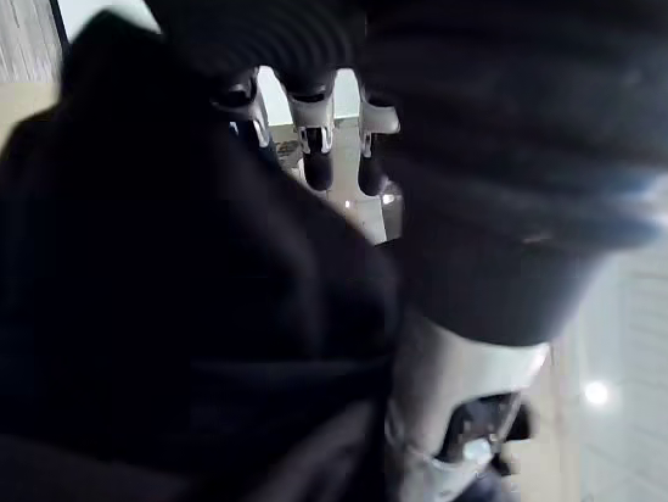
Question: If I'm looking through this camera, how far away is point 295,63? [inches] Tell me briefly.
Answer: Point 295,63 is at a depth of 2.9 in.

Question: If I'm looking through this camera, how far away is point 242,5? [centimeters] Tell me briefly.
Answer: Relative to the camera, point 242,5 sits at a depth of 6.1 cm.

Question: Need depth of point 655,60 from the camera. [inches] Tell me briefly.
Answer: Point 655,60 appears at a camera distance of 3.0 in.

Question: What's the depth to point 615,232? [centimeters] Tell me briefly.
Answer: Measured from the camera, point 615,232 is 7.2 cm away.

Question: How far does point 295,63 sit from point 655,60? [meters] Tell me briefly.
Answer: A string stretched from point 655,60 to point 295,63 would measure 0.077 m.

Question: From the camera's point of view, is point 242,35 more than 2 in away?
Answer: yes

